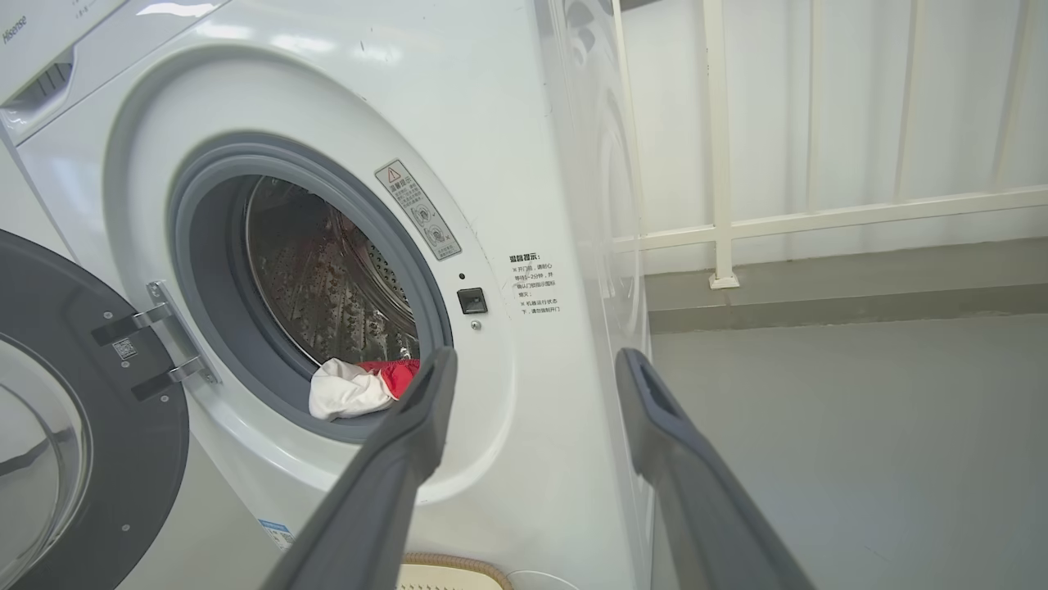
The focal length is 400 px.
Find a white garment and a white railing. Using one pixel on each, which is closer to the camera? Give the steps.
White garment: at (350, 394), depth ≈ 46.5 cm
White railing: at (776, 224), depth ≈ 94.4 cm
Compare the depths: 46.5 < 94.4
Answer: white garment
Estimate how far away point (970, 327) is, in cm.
82.3
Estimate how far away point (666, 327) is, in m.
1.045
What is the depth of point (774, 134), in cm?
90.1
